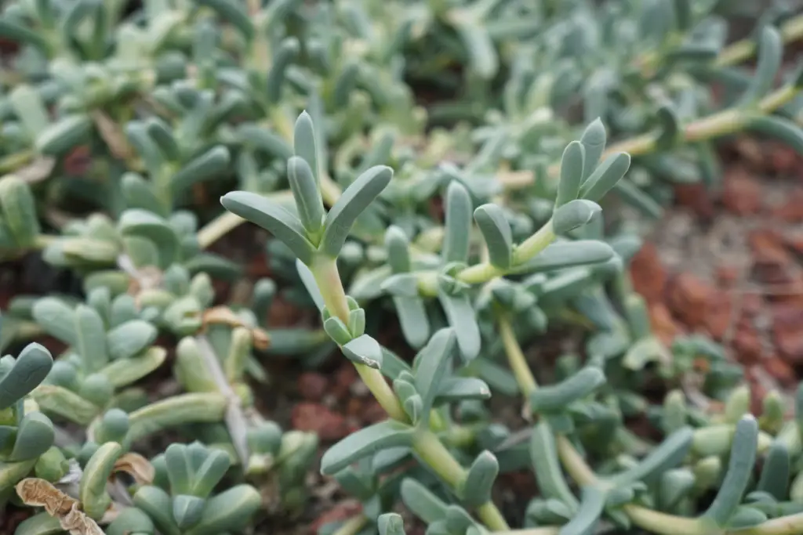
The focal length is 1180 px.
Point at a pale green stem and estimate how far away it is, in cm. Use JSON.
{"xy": [342, 312], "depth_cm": 24.4}
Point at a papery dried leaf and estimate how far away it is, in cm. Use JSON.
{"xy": [45, 497], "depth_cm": 24.9}
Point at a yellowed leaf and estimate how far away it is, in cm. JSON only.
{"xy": [235, 323], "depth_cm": 29.4}
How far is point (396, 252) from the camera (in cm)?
27.8
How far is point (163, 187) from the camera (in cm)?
31.3
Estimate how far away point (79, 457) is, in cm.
26.1
